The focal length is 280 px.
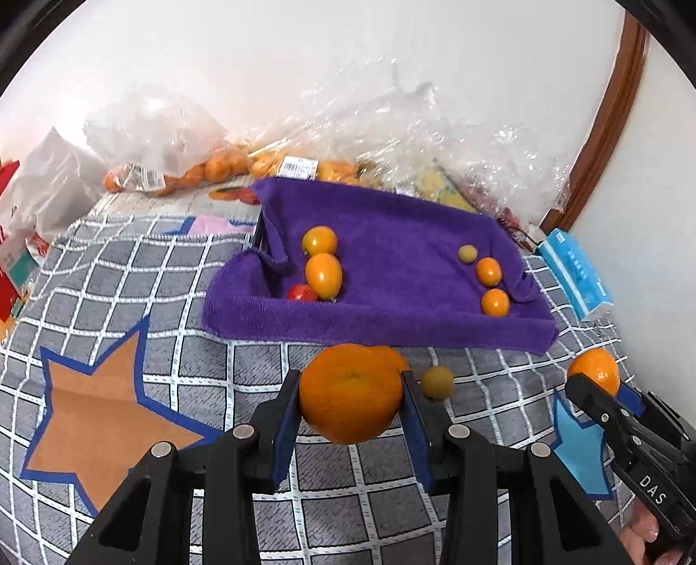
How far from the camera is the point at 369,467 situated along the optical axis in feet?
0.511

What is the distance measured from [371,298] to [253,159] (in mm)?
288

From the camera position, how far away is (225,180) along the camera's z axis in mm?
376

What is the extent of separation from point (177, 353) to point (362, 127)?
385mm

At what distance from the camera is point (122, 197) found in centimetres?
30.5

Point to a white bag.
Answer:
(48,185)

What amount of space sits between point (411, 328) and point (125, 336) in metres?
0.237

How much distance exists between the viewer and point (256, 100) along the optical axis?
1.219 feet

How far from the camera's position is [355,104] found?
358 millimetres

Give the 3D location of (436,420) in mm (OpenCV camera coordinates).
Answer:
(28, 43, 79)

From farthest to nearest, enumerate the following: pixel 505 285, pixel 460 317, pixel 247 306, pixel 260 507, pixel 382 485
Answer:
pixel 505 285 > pixel 460 317 > pixel 247 306 > pixel 382 485 > pixel 260 507

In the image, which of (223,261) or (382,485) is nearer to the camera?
(382,485)

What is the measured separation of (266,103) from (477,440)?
49.1 centimetres

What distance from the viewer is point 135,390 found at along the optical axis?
14.8cm

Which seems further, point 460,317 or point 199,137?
point 199,137

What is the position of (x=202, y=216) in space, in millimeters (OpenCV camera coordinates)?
(-173, -82, 300)

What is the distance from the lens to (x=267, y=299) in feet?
0.634

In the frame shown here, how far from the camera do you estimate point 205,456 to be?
6.5 centimetres

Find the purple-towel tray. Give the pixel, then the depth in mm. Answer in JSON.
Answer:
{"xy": [401, 327], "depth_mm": 218}
